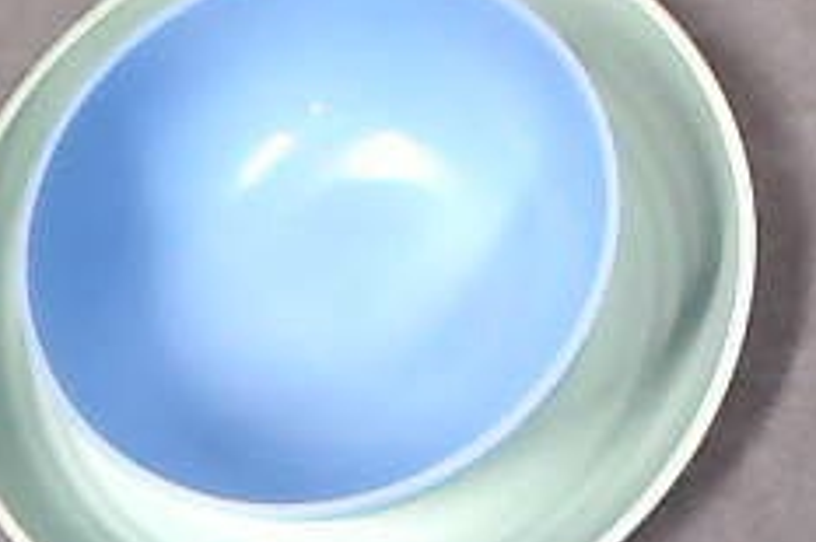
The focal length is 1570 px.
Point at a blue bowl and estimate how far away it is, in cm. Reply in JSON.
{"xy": [323, 215], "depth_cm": 41.0}
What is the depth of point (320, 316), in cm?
40.0
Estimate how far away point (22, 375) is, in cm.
41.1
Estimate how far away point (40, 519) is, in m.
0.388
